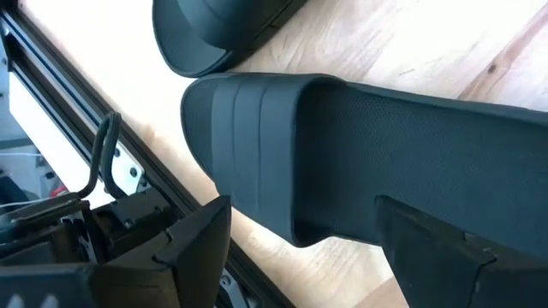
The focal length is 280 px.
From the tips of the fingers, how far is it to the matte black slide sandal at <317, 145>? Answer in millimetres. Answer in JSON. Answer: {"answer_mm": 51}
